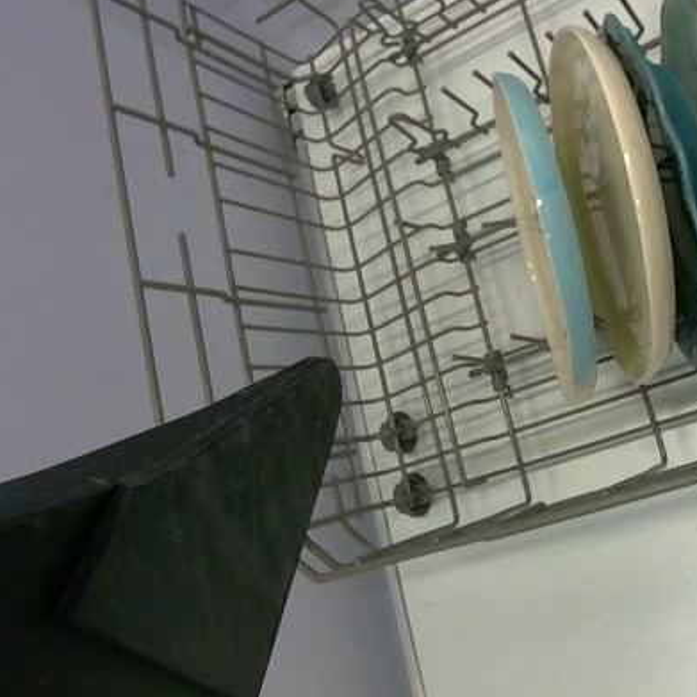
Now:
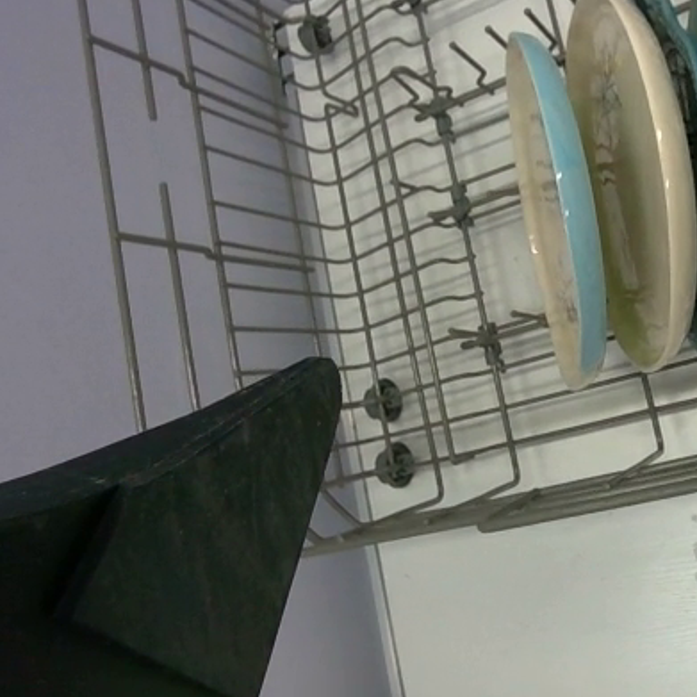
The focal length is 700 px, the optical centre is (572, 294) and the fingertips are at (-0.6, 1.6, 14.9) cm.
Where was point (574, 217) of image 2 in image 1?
[555, 238]
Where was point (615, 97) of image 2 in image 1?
[593, 127]
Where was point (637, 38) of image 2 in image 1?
[603, 70]
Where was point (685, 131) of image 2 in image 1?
[652, 153]
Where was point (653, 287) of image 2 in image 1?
[641, 304]
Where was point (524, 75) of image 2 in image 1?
[505, 111]
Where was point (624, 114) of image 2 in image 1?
[602, 143]
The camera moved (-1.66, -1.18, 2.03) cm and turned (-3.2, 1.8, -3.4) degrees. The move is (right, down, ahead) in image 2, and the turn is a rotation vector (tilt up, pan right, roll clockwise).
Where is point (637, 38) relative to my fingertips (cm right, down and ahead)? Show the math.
Match in image 1: (603, 70)
Lens distortion: small
Without the rotation = (603, 70) rotated by (3.2, -1.8, 3.4) degrees = (596, 28)
Disparity in x = 596 − 637 = -41 px
Pixels from centre = 596 − 572 = 24 px
Depth = (focal length × move right − pixels from centre × move ahead) / disparity = (700 × (-1.66) − 24 × 2.03) / (-41) = (-1162 − 48.72) / (-41) = -1210.72 / (-41) = 29.5 cm
Right of the camera = (x − centre x) × depth / focal length = (637 − 572) × 29.5 / 700 = 2.7 cm
Down from the camera = (y − centre y) × depth / focal length = (38 − 294) × 29.5 / 700 = -10.8 cm
Offset = (right, down, depth) − fingertips = (2.7, -10.8, 29.5) − (-0.6, 1.6, 14.9) = (3.3, -12.4, 14.6) cm
Between the fingers? no
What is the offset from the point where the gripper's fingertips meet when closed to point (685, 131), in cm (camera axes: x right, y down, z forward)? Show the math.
Match in image 1: (652, 153)
Lens distortion: small
Without the rotation = (652, 153) rotated by (3.2, -1.8, 3.4) degrees = (640, 117)
Disparity in x = 640 − 685 = -45 px
Pixels from centre = 640 − 572 = 68 px
Depth = (focal length × move right − pixels from centre × move ahead) / disparity = (700 × (-1.66) − 68 × 2.03) / (-45) = (-1162 − 138.04) / (-45) = -1300.04 / (-45) = 28.9 cm
Right of the camera = (x − centre x) × depth / focal length = (685 − 572) × 28.9 / 700 = 4.7 cm
Down from the camera = (y − centre y) × depth / focal length = (131 − 294) × 28.9 / 700 = -6.7 cm
Offset = (right, down, depth) − fingertips = (4.7, -6.7, 28.9) − (-0.6, 1.6, 14.9) = (5.3, -8.3, 14.0) cm
Between the fingers? no
